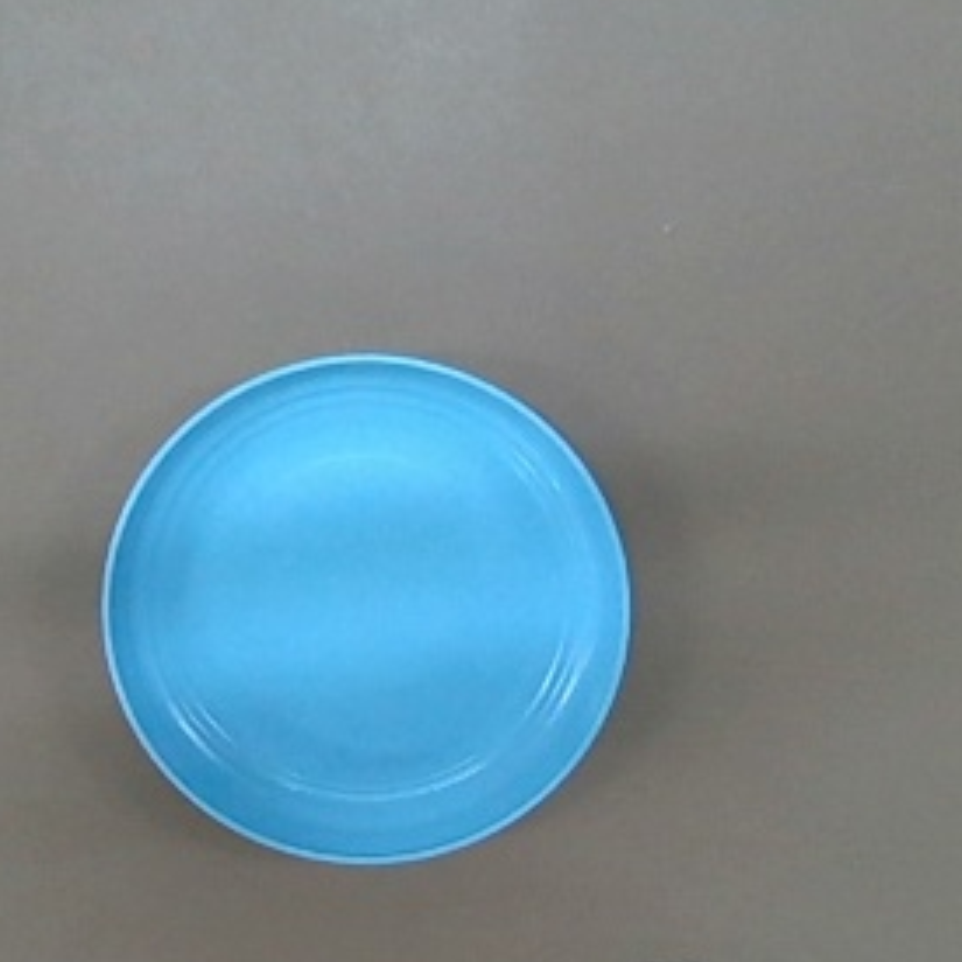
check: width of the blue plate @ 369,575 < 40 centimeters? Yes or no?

Yes.

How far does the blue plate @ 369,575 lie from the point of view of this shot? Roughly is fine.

About 53 centimeters from the camera.

